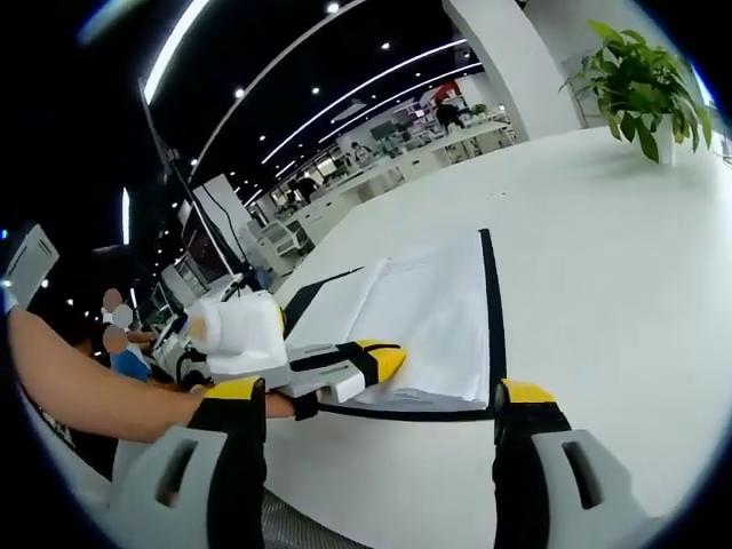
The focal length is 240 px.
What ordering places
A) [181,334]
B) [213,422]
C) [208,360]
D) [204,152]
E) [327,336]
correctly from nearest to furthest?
1. [213,422]
2. [208,360]
3. [327,336]
4. [181,334]
5. [204,152]

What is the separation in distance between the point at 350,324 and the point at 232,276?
41.6 cm

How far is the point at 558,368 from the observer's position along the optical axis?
14.8cm

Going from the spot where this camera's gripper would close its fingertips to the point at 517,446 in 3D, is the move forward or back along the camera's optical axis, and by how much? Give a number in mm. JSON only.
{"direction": "back", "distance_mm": 48}

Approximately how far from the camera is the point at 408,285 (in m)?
0.35

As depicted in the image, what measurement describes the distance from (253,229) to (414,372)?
415.6cm

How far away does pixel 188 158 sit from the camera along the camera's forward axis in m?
2.75

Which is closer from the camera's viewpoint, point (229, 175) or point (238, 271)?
point (238, 271)

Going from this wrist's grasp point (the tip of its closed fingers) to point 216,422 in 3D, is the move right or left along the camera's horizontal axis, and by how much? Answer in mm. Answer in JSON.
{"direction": "left", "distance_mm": 83}

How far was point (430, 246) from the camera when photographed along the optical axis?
417mm

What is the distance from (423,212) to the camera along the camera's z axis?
0.62m

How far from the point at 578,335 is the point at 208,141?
171.23 inches

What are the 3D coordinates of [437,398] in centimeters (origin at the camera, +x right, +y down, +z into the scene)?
(5.1, 9.8, 17.9)

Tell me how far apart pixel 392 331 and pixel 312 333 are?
6.73 inches

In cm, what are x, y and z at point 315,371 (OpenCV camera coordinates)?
(-5.2, 7.8, 19.2)

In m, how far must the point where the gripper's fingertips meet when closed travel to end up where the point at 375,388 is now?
0.11

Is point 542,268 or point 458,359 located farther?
point 542,268

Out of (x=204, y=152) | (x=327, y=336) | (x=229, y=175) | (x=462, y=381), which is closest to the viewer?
(x=462, y=381)

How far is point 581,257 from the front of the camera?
0.700ft

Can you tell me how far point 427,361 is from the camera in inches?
8.67

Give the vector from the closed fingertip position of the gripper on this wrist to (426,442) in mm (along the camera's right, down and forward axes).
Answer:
(38, 74, 41)

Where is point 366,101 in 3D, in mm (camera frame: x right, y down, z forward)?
(-241, -4616, 4994)

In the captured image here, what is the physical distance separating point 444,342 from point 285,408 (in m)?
0.16

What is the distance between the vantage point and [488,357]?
194 millimetres

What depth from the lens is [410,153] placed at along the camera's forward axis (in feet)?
8.71

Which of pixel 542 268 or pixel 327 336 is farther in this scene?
pixel 327 336

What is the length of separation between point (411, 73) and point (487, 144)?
299.6 centimetres
